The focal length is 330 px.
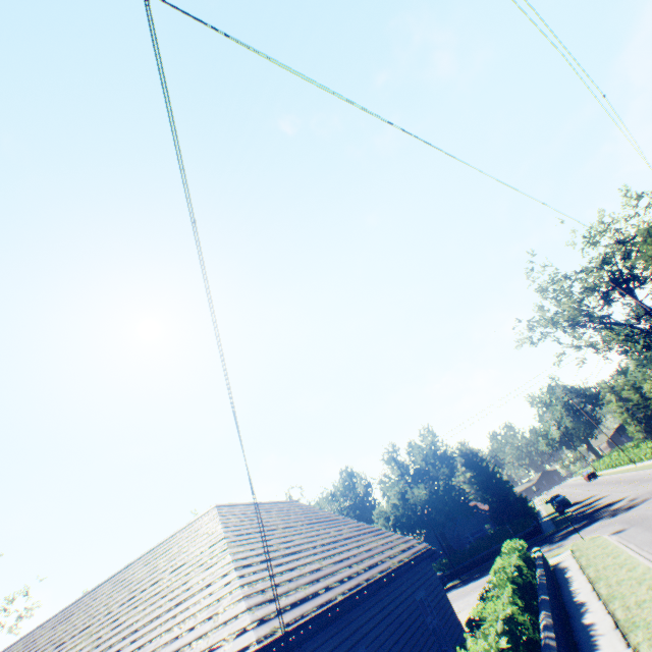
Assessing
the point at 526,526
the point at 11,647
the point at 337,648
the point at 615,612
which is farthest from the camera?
the point at 526,526

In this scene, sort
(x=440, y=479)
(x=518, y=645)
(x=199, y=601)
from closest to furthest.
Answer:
(x=199, y=601) < (x=518, y=645) < (x=440, y=479)

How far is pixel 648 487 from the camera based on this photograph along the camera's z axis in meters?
24.9

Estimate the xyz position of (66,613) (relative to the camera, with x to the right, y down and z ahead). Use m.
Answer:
(-10.65, 11.82, 13.39)

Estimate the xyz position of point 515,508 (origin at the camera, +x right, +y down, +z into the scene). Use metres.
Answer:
(19.62, 18.88, 33.66)

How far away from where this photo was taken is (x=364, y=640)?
7.08m

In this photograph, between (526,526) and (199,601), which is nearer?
(199,601)

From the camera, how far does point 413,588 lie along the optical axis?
33.8ft

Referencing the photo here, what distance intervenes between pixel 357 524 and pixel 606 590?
8767mm

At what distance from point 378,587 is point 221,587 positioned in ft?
12.3

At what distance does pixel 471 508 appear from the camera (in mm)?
33719

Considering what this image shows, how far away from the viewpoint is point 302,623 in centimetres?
573

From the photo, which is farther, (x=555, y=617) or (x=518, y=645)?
(x=555, y=617)

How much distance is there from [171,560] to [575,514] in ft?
123

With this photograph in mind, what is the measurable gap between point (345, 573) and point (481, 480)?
3449cm

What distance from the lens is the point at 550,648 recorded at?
7.36 meters

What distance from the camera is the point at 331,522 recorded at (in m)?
13.7

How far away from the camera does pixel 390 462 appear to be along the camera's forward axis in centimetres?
4034

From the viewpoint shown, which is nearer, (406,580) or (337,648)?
(337,648)

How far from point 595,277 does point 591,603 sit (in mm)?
33668

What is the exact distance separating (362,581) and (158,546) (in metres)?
9.26

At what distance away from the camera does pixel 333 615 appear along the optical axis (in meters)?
6.18

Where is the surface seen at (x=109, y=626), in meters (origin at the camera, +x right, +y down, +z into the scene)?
(-6.14, 8.51, 9.25)
